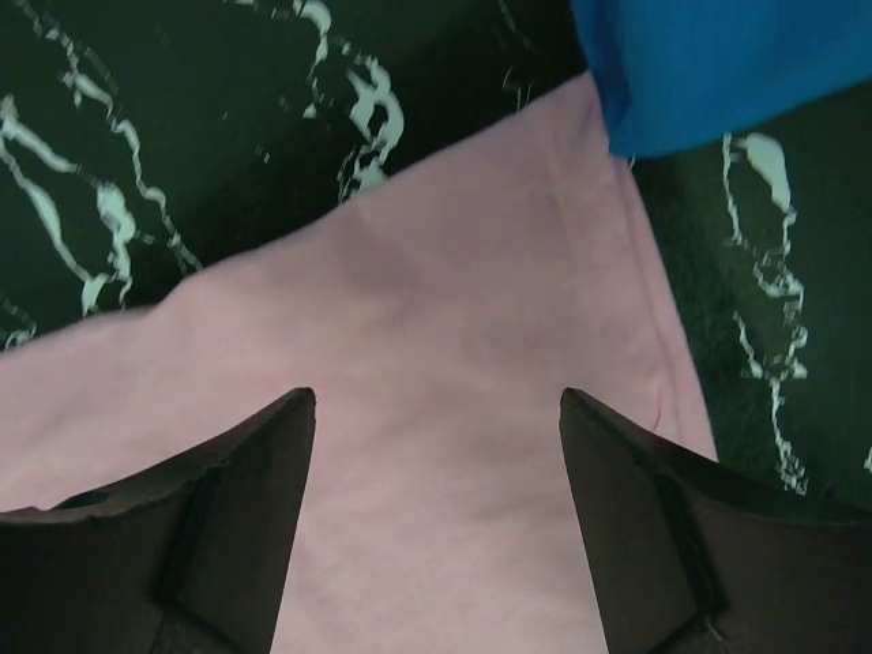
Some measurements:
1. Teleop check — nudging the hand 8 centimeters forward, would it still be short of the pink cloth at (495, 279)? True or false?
False
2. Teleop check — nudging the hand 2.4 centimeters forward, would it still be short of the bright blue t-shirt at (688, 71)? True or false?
True
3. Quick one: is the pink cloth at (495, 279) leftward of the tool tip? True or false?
False
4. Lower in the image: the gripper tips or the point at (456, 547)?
The point at (456, 547)
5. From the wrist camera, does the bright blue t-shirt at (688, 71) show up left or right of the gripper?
right
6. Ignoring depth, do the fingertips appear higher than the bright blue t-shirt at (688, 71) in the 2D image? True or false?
False
